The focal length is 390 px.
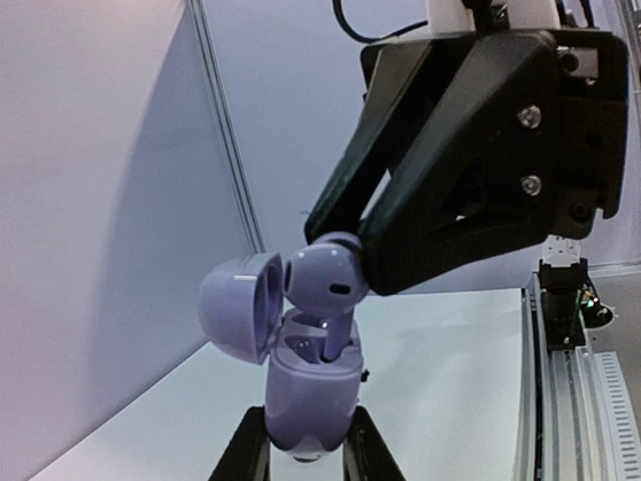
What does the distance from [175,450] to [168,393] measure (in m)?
0.187

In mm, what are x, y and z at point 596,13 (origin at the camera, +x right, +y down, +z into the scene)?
(579, -458, 576)

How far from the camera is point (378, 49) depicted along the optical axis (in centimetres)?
13.1

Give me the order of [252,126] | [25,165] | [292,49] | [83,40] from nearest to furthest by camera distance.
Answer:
[25,165], [83,40], [292,49], [252,126]

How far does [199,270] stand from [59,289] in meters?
0.377

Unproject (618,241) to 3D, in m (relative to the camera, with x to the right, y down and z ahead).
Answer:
(0.679, 0.011, 0.719)

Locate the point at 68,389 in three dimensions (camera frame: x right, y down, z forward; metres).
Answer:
(-0.460, 0.282, 0.585)

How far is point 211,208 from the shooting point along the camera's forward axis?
3.265 feet

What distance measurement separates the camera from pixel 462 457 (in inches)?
16.72

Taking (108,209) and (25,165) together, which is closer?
(25,165)

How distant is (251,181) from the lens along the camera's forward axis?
1083 mm

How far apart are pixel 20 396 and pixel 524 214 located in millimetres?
745

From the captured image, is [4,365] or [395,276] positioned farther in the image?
[4,365]

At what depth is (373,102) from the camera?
10.7 cm

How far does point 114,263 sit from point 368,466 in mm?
774

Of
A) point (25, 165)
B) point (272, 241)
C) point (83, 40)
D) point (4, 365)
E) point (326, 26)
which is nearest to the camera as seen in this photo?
point (4, 365)

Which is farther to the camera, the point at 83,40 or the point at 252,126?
the point at 252,126

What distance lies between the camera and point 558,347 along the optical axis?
0.561 meters

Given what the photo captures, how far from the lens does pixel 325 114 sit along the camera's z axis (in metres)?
0.921

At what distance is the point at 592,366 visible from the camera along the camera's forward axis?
1.600 ft

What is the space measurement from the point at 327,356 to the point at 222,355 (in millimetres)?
806

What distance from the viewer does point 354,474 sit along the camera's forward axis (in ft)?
0.255

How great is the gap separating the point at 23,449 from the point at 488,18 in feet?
2.652
